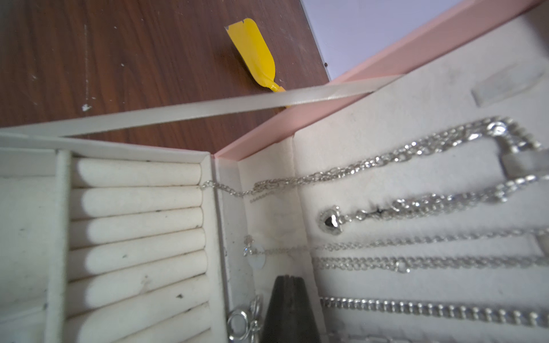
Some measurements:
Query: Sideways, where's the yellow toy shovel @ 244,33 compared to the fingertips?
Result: I'd say 5.3 cm left.
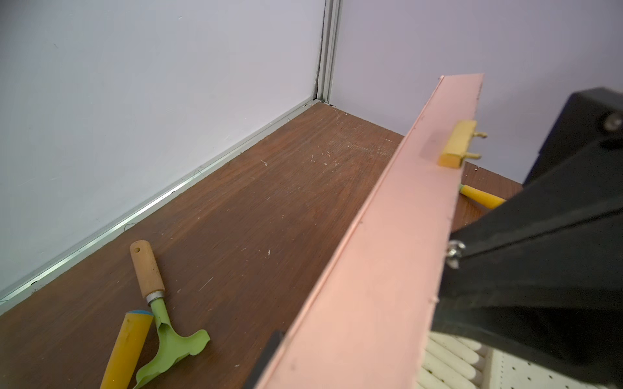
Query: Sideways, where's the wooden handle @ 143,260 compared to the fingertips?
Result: I'd say 22.3 cm left.
